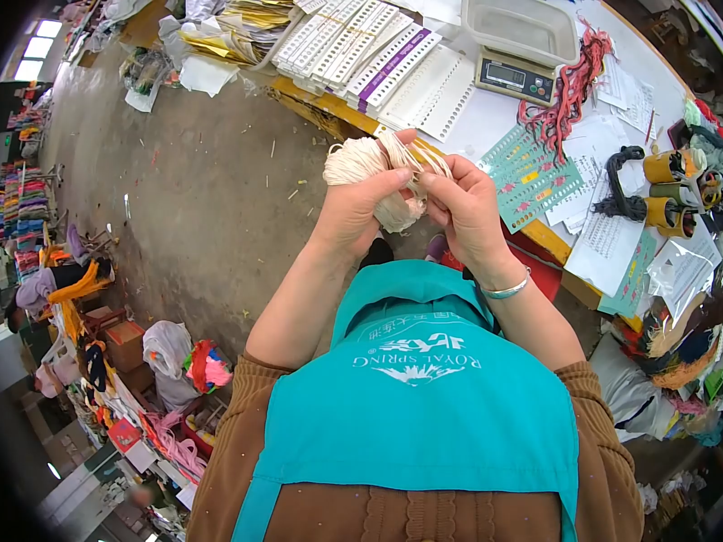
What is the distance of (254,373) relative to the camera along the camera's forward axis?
318mm

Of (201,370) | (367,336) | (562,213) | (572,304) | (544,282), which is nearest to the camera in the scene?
(367,336)

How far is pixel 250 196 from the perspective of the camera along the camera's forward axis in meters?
1.456

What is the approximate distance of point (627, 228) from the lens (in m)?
0.484

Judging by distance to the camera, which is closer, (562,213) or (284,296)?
(284,296)

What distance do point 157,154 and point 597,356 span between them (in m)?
3.346

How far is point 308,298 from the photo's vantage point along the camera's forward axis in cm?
30.5

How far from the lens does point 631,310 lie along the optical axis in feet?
1.724

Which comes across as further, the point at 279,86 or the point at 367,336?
the point at 279,86

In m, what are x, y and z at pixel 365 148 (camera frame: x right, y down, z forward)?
(0.002, -0.120, 0.253)

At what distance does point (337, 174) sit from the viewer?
0.260 meters

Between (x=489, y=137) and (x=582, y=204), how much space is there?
28.9cm

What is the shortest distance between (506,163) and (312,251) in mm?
522

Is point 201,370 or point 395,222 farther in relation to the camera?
point 201,370

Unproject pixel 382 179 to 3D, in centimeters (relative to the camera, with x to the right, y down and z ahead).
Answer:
(1.9, -8.7, 25.4)

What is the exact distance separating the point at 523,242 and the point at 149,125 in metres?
2.695

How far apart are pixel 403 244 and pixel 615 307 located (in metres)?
0.972

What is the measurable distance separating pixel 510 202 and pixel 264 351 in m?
0.591

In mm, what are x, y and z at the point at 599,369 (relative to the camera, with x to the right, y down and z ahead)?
(1286, 558, 1026)

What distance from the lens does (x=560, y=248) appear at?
1.836 ft

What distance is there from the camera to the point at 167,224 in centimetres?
167.7

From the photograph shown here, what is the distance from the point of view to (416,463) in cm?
14.1

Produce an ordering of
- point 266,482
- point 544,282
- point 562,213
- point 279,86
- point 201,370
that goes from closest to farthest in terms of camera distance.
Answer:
point 266,482 → point 562,213 → point 279,86 → point 544,282 → point 201,370
